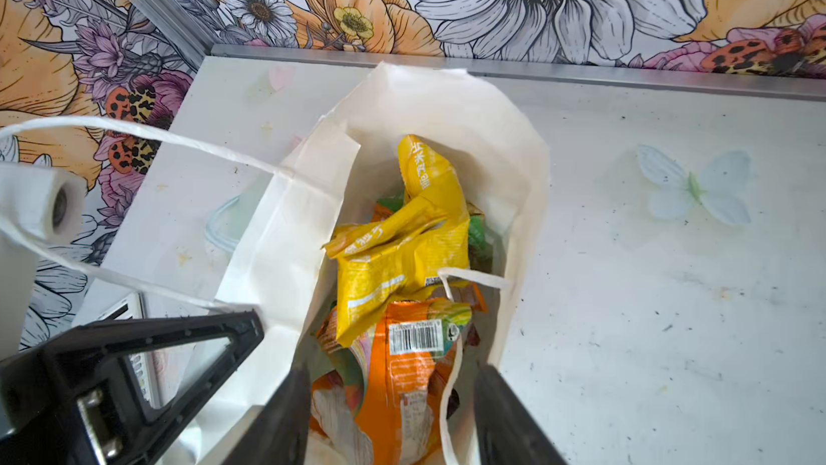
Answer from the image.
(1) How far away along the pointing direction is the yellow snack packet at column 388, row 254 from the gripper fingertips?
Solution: 0.097 m more.
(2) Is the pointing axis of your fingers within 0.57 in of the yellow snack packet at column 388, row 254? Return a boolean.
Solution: False
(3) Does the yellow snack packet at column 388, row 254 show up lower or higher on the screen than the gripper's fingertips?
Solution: The yellow snack packet at column 388, row 254 is higher in the shot.
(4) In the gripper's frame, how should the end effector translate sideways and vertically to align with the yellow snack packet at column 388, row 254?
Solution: Move the gripper 0.001 m to the right and 0.030 m down.
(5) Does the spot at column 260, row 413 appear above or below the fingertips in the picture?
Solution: The spot at column 260, row 413 appears below the fingertips in the picture.
